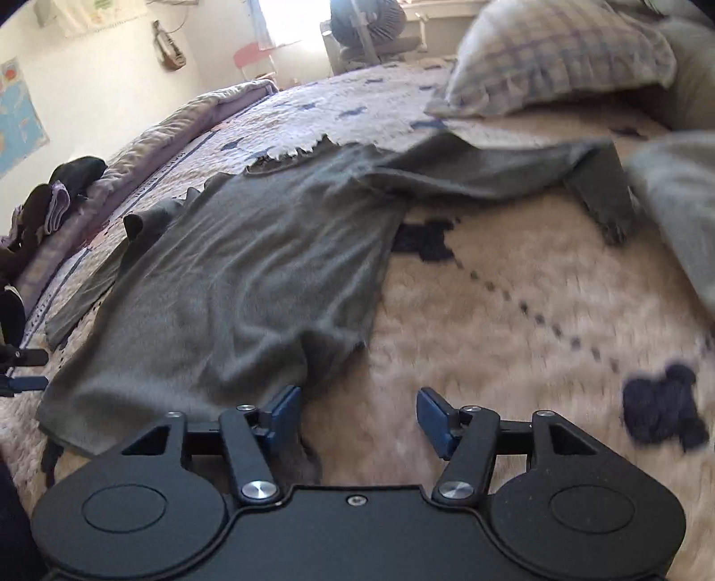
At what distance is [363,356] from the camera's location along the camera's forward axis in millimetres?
200

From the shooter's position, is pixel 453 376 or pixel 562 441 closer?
pixel 562 441

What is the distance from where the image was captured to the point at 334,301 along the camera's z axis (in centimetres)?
22.7

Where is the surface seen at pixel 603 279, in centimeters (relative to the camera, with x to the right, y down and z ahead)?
(16.6, -2.3, 18.3)

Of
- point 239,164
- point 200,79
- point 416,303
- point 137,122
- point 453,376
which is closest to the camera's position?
point 453,376

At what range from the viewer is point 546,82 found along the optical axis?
35.7 centimetres

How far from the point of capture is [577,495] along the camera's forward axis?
0.048 metres

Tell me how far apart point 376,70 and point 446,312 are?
109.6 centimetres

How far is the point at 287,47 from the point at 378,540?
303.8 cm

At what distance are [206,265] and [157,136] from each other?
0.825 meters

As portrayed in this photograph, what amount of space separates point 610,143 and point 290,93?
1.163 meters

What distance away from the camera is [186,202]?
0.456 meters

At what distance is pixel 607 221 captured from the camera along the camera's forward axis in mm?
200

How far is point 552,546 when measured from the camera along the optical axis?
1.50 inches

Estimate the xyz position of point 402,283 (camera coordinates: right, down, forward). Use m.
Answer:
(0.030, -0.022, 0.234)

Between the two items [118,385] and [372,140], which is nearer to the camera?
[118,385]

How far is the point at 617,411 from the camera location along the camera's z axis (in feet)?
0.409

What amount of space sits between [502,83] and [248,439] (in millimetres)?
552

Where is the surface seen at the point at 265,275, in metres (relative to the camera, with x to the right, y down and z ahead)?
(-0.079, -0.032, 0.272)

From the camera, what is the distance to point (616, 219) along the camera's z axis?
7.74 inches

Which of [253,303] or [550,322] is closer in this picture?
[550,322]

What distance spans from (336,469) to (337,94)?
89.8 centimetres

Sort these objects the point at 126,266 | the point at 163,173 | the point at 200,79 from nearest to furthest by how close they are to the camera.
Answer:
1. the point at 126,266
2. the point at 163,173
3. the point at 200,79
